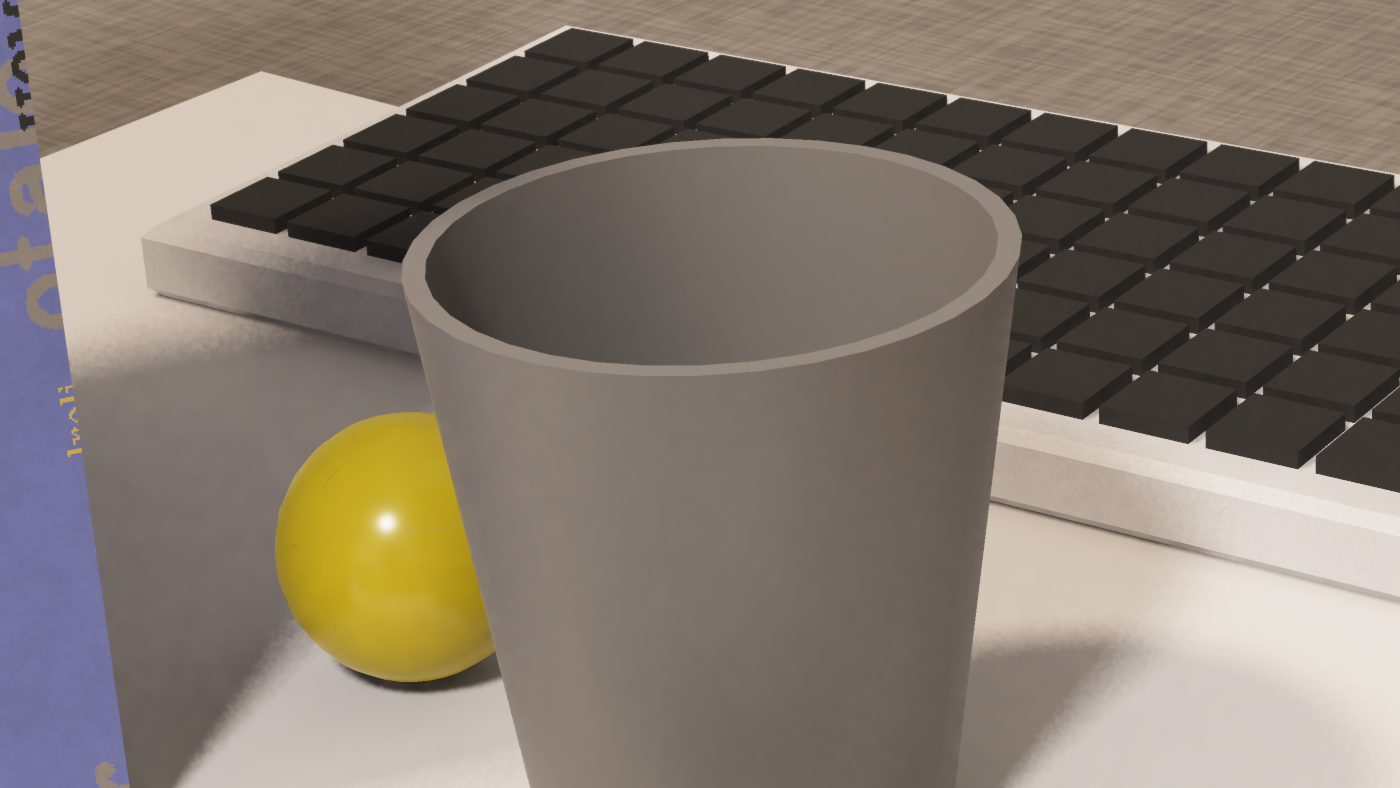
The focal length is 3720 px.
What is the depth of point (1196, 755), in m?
0.521
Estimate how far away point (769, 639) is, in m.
0.459
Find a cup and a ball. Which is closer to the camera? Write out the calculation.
Cup: at (726, 492), depth: about 44.7 cm
Ball: at (382, 553), depth: about 53.1 cm
Depths: 44.7 < 53.1
Closer to the camera: cup
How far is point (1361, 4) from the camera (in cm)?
81.0
